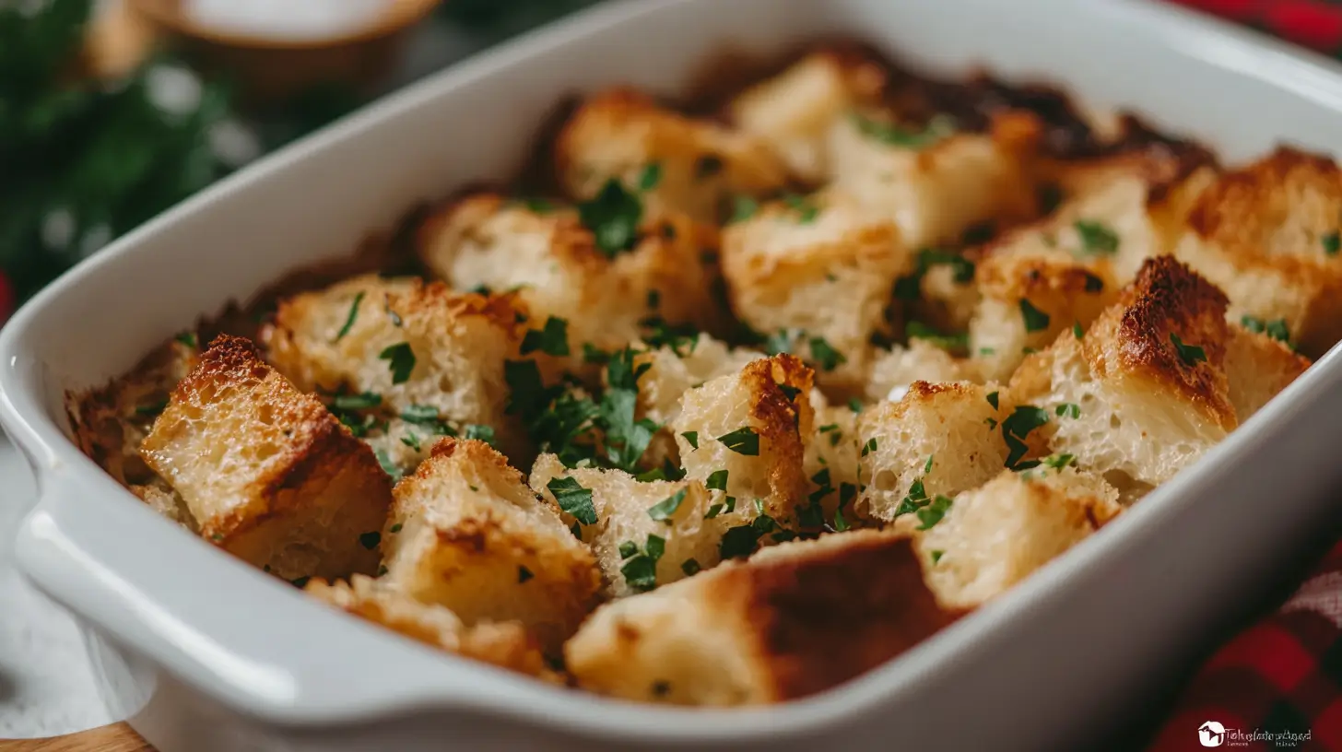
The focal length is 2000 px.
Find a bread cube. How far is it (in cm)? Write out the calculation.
Pixel: (762, 625)
Opposite edges: (570, 667), (926, 590)
Size in the image = sqrt((926 - 570)^2 + (667 - 590)^2) = 364 px
Physical size: about 5.3 cm
Distance = focal length * physical size / size in the image = 2000 * 5.3 / 364 = 29.1 cm
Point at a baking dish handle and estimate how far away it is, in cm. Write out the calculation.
Pixel: (229, 618)
Opposite edges: (23, 525), (506, 702)
Size in the image = sqrt((506 - 23)^2 + (702 - 525)^2) = 514 px
Physical size: about 7.4 cm
Distance = focal length * physical size / size in the image = 2000 * 7.4 / 514 = 28.8 cm
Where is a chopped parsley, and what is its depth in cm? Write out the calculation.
Pixel: (903, 132)
Opposite edges: (858, 129), (953, 132)
Size in the image = sqrt((953 - 858)^2 + (132 - 129)^2) = 95 px
Physical size: about 2.2 cm
Distance = focal length * physical size / size in the image = 2000 * 2.2 / 95 = 46.3 cm
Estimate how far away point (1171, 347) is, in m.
0.347
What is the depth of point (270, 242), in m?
0.399
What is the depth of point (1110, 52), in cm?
46.0
